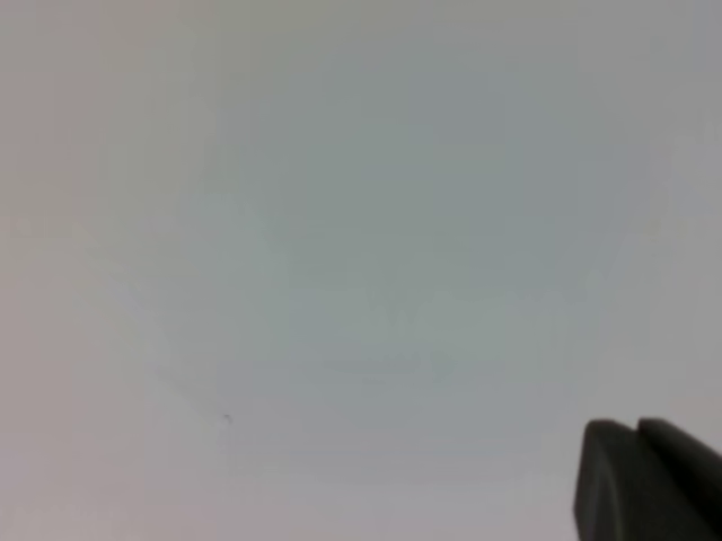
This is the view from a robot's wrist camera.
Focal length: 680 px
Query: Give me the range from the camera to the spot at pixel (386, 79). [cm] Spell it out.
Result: Forty-seven centimetres.
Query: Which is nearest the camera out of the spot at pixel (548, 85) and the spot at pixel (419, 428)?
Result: The spot at pixel (548, 85).
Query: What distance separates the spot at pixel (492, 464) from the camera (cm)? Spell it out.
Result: Fifty-nine centimetres.
